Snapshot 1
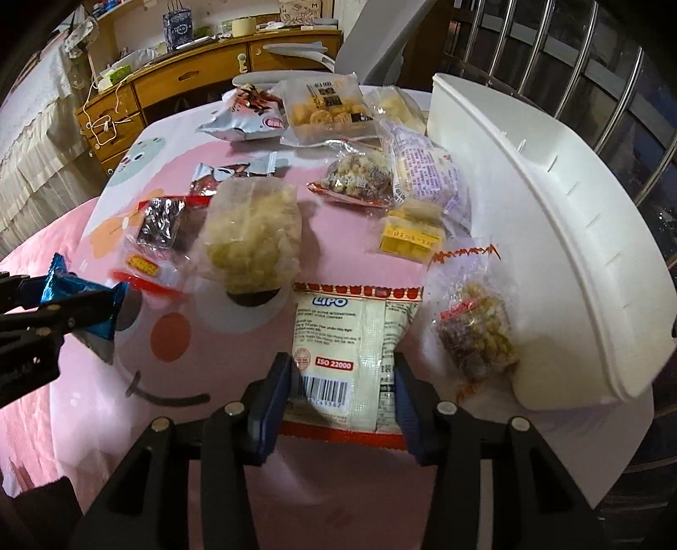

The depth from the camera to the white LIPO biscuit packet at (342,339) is 11.3 centimetres.
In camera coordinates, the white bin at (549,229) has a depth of 9.4 centimetres.
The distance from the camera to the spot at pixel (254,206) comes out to 15.0 centimetres.
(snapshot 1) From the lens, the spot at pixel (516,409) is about 12.9 centimetres away.
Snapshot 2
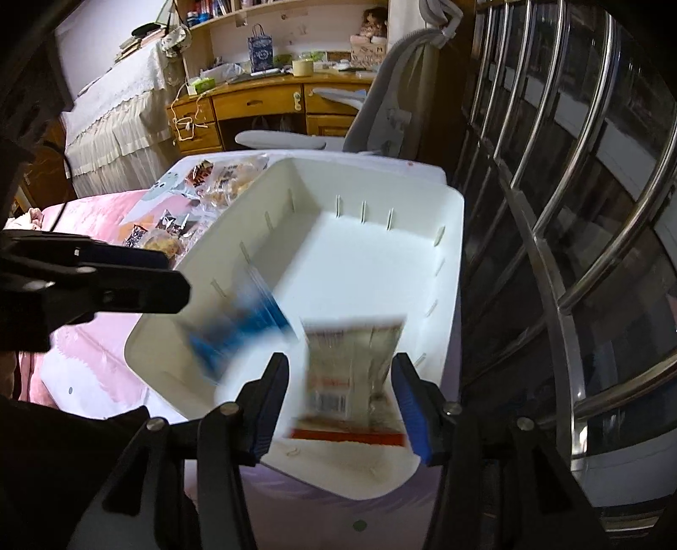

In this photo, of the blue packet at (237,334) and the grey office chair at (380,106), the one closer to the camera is the blue packet.
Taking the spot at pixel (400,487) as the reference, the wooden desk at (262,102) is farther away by 75.5 centimetres.
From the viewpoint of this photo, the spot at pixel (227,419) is 6.9 centimetres away.
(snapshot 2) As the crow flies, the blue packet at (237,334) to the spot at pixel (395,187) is 25.6 centimetres.
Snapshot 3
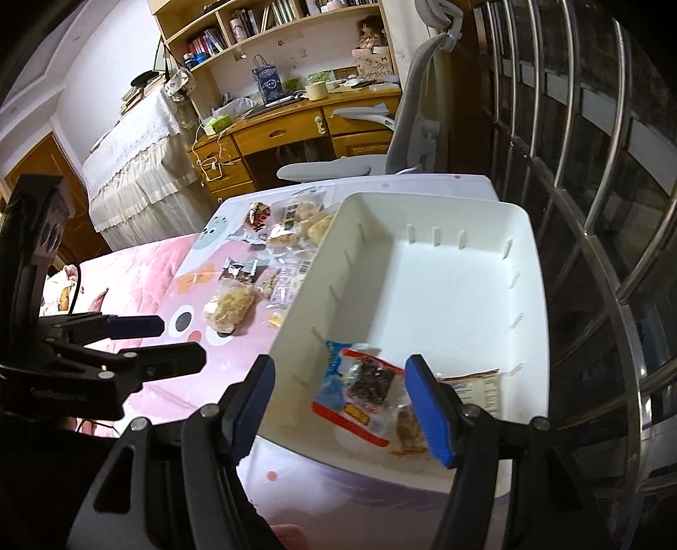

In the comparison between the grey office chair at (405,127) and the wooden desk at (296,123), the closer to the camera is the grey office chair.
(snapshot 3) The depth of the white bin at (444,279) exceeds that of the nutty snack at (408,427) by 10.6 centimetres.
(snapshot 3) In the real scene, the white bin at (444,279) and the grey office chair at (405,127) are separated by 40.1 centimetres, point to point.
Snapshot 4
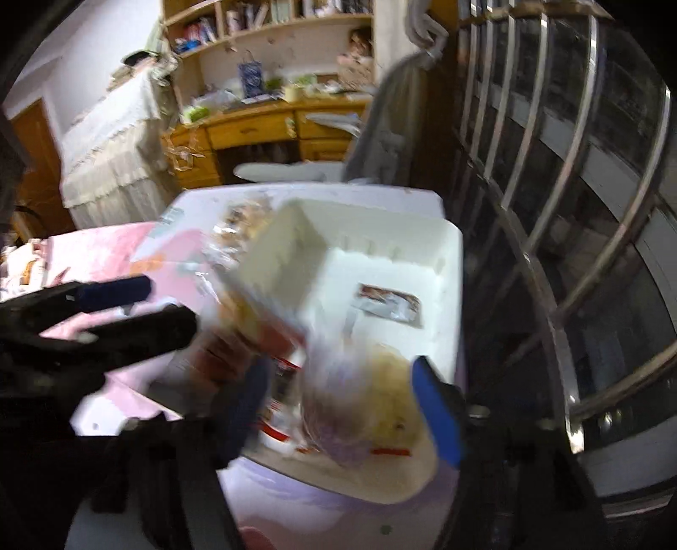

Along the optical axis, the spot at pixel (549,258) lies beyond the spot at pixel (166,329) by 18.7 centimetres.
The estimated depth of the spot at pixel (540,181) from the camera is 26.7 centimetres.
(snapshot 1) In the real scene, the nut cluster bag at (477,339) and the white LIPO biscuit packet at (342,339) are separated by 7.5 centimetres, point to point.
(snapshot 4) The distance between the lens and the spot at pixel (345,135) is 100.6 centimetres.
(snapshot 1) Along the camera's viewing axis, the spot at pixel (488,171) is 14.3 centimetres out.
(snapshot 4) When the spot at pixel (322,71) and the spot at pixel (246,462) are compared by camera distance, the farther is the spot at pixel (322,71).
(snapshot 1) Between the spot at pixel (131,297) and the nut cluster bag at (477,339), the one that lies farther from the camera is the spot at pixel (131,297).
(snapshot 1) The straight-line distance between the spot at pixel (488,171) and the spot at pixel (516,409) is 16.2 centimetres.
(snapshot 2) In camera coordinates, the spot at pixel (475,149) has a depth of 50.0 centimetres.
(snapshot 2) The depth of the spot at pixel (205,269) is 24.7 centimetres.
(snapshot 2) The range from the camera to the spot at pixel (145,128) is 95.7 centimetres.
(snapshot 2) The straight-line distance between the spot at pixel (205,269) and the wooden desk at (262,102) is 112.2 centimetres.
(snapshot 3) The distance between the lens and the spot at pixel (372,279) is 35.6 centimetres.
